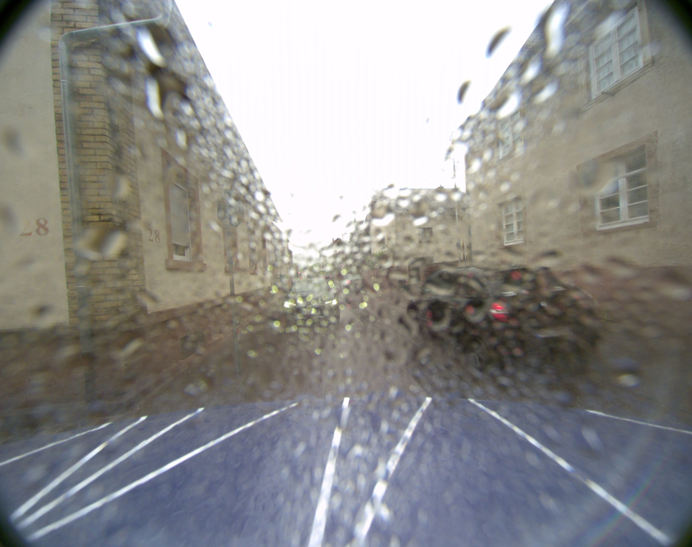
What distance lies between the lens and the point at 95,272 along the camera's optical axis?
9.36ft

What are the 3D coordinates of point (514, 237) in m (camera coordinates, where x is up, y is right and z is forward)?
(1.30, 5.64, 8.22)

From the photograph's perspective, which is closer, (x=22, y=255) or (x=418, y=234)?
(x=22, y=255)

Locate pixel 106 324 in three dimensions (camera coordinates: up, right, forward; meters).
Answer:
(-0.57, -2.86, 2.89)

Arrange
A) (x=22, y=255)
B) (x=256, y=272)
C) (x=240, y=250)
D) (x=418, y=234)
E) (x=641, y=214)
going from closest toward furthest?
(x=22, y=255) < (x=641, y=214) < (x=240, y=250) < (x=256, y=272) < (x=418, y=234)

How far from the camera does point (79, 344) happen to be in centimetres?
273

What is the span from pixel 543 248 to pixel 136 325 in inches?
363

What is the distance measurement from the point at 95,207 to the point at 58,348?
1.66 metres

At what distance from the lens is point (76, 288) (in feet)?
9.14

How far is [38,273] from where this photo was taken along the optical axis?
2.81m

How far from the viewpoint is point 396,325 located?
7.52 m

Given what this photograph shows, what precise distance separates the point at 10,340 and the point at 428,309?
19.3ft

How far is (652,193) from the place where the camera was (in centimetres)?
456

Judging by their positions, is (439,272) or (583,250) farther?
(439,272)

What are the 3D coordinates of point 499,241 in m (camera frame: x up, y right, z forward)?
(1.21, 5.35, 8.52)

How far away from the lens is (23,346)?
2720 mm

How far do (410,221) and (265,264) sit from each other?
13.0 metres

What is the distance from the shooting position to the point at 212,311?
566 centimetres

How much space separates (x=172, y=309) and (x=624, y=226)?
29.9 ft

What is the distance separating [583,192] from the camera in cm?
573

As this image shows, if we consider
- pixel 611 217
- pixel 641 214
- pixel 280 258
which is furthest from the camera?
pixel 280 258

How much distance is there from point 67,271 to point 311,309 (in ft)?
16.0

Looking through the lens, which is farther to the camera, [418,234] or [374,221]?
[374,221]
